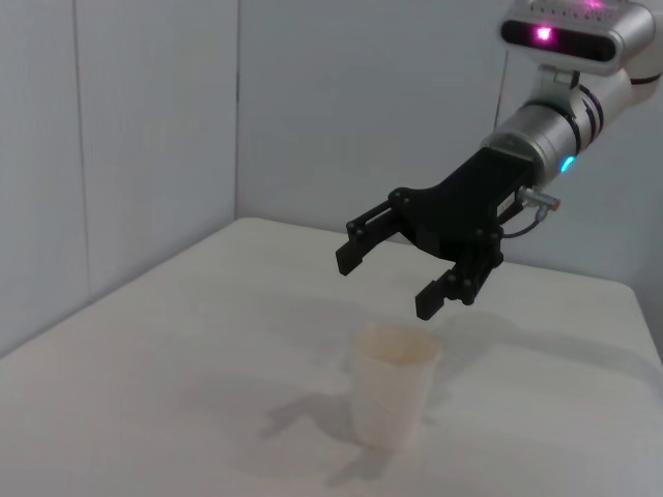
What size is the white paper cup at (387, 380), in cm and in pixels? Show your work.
Real span ≈ 9.7 cm
Edges: (368, 444), (404, 326)
Span in the image = √((404 − 368)² + (444 − 326)²) = 123 px
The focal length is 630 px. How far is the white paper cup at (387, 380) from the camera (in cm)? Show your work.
Depth = focal length × real span / span in the image = 630 × 9.7 / 123 = 49.7 cm
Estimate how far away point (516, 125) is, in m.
0.47
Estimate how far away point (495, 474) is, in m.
0.48
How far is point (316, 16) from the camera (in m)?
0.91
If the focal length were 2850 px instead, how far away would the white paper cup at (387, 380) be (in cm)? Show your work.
Depth = focal length × real span / span in the image = 2850 × 9.7 / 123 = 224.8 cm
